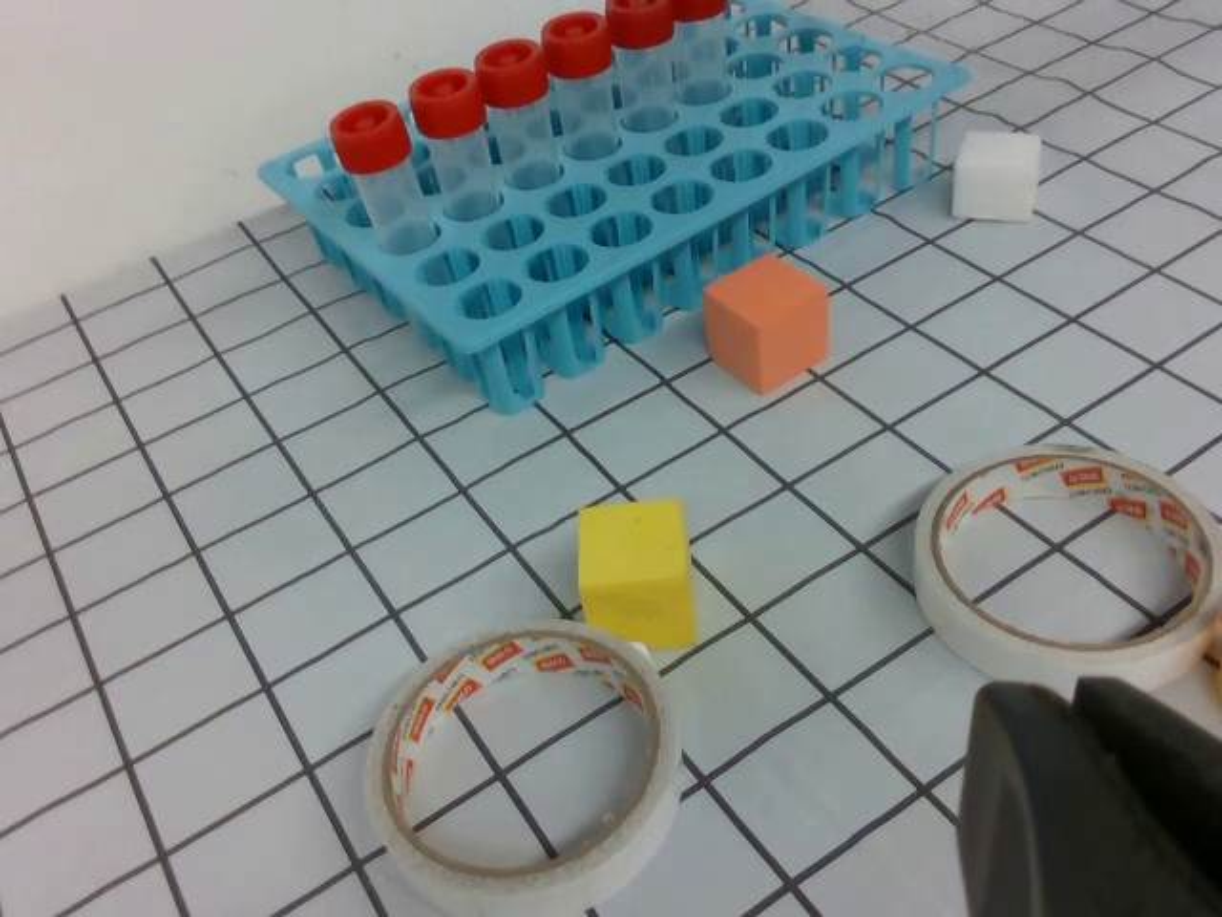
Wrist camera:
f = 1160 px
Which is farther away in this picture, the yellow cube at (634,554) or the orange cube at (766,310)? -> The orange cube
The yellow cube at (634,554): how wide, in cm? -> 3.4 centimeters
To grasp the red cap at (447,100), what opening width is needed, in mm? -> 29 millimeters
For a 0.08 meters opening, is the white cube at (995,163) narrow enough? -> Yes
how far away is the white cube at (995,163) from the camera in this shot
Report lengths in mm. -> 516 millimeters
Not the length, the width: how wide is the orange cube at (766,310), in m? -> 0.054 meters
